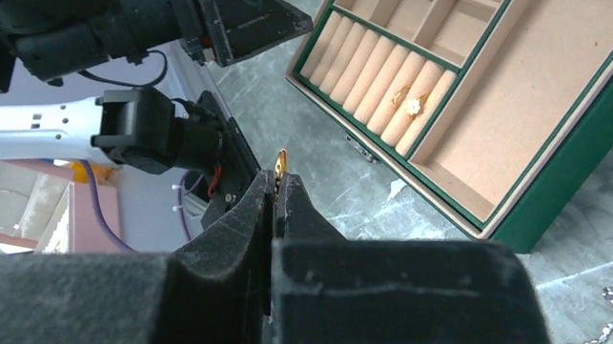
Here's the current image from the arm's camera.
Operator: remaining end effector advance to the green jewelry box at (561, 160)?
Robot: roughly 42 mm
Operator: Say whether the arm needs to shift left or right to align with the green jewelry box at (561, 160).
Robot: right
